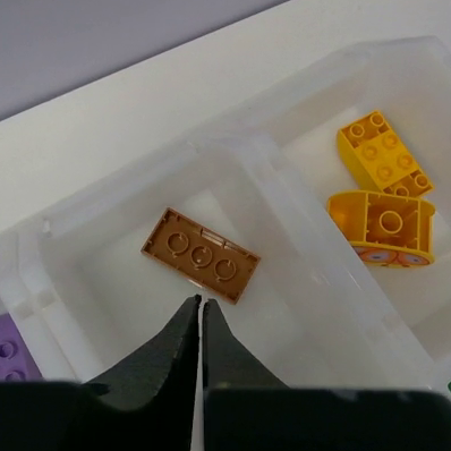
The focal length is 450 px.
(1) With scissors working down from the picture's top, which of the brown plastic brick near <180, 244> or the yellow brick near <374, 154> do they reach first?
Solution: the yellow brick
(2) A gripper sweeps horizontally across the image from the left edge to the right edge. Which does it pass first, the brown plastic brick near <180, 244> or the yellow brick near <374, 154>?
Solution: the brown plastic brick
(3) If this photo were mirrored by mistake, on which side of the yellow brick near <374, 154> would the brown plastic brick near <180, 244> appear, right or left?
Solution: right
